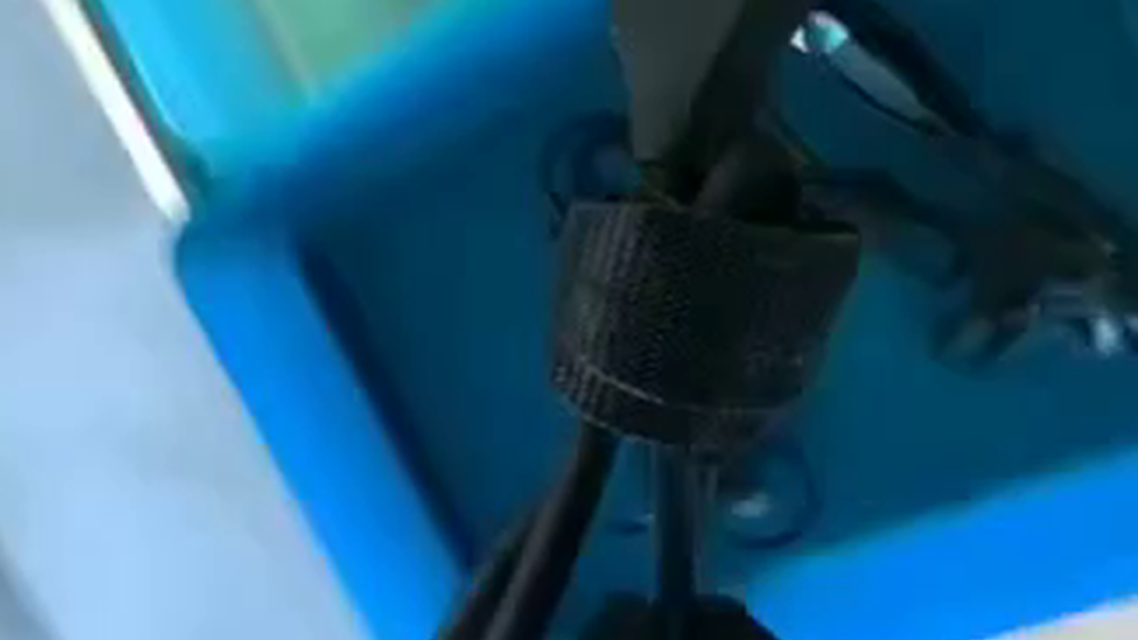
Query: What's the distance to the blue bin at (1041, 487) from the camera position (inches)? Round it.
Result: The camera is 12 in from the blue bin at (1041, 487).
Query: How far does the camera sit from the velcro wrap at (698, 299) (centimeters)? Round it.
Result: Maybe 8 cm.
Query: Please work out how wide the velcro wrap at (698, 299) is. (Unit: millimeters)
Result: I'd put it at 20 mm.
